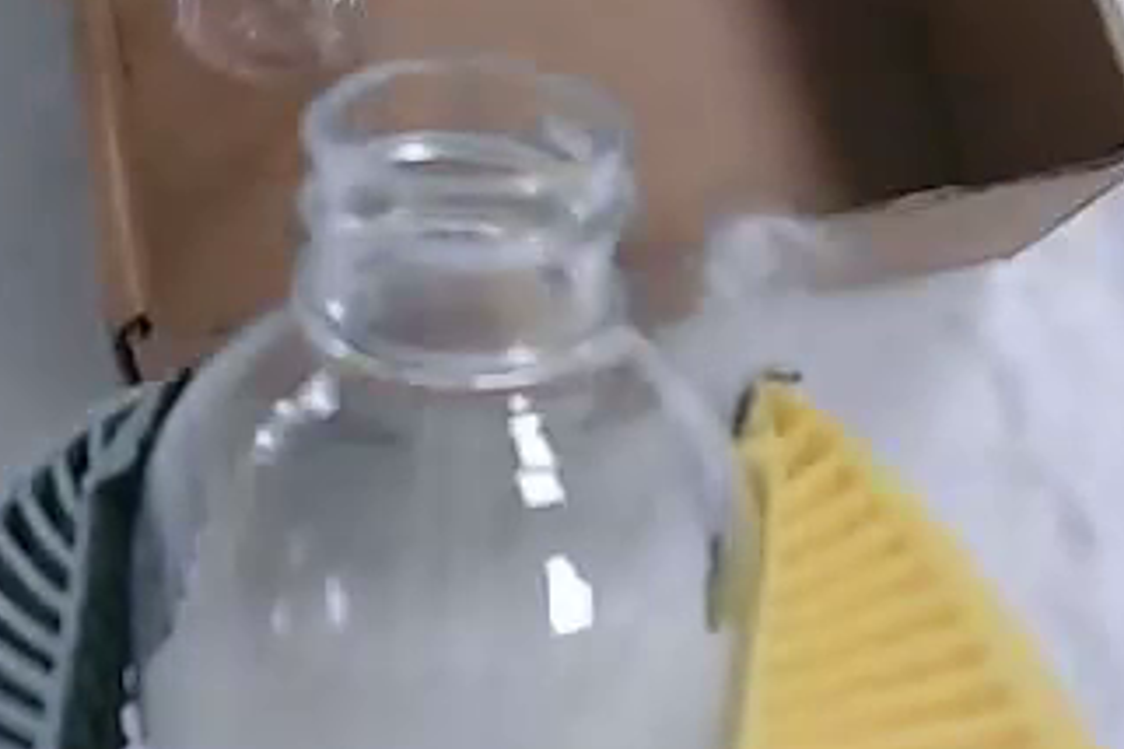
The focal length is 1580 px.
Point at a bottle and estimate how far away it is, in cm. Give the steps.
Pixel: (449, 561)
Opposite edges: (136, 537), (756, 555)
Size in the image = sqrt((756 - 136)**2 + (555 - 537)**2) = 620 px
Physical size ~ 4.5 cm
Distance from the camera = focal length * physical size / size in the image = 1580 * 4.5 / 620 = 11.5 cm
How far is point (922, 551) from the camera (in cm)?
10.9
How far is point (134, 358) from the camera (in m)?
0.238
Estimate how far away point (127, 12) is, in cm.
30.1
